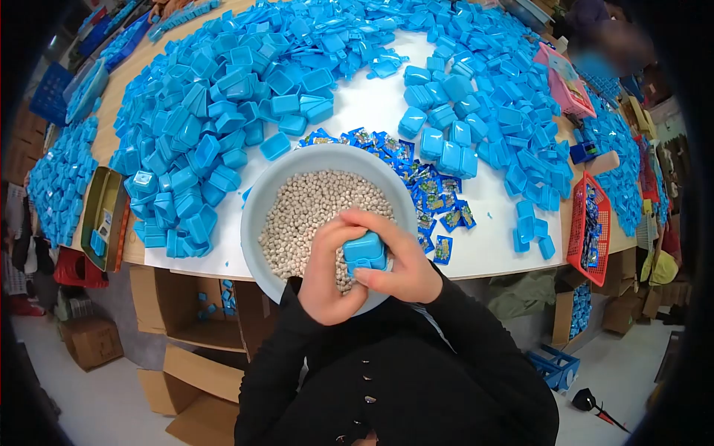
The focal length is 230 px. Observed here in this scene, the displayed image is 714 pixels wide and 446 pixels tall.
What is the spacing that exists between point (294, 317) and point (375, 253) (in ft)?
0.49

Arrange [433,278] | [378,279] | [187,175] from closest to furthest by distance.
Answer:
[378,279] → [433,278] → [187,175]

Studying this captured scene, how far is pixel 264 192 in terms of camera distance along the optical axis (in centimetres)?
33.4

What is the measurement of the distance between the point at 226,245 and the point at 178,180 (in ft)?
0.55

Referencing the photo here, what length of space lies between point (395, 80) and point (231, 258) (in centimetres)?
53.4

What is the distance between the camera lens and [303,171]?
0.38 m

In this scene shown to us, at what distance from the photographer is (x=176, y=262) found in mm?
396

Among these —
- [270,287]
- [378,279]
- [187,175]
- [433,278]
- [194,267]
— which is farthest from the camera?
[194,267]

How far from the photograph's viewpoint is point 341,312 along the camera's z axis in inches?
9.51

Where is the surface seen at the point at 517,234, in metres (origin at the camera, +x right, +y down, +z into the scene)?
(0.370, 0.021, 0.407)

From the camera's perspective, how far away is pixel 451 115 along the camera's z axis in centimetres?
41.0

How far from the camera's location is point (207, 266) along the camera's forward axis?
0.40 meters

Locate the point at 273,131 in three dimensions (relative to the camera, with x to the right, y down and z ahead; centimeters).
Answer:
(-16.0, -19.8, 43.7)

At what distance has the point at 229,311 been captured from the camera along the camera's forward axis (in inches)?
39.91

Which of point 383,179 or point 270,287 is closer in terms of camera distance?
point 270,287

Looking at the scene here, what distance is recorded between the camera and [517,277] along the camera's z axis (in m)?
0.85

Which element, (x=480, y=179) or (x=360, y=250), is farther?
(x=480, y=179)

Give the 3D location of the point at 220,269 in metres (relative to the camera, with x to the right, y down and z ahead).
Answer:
(-0.257, 0.087, 0.401)

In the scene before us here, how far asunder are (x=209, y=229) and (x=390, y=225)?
0.36 meters

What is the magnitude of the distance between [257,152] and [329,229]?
0.985 ft

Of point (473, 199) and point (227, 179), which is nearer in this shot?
point (227, 179)

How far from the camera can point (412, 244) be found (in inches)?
9.64

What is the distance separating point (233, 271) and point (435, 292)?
0.36 m
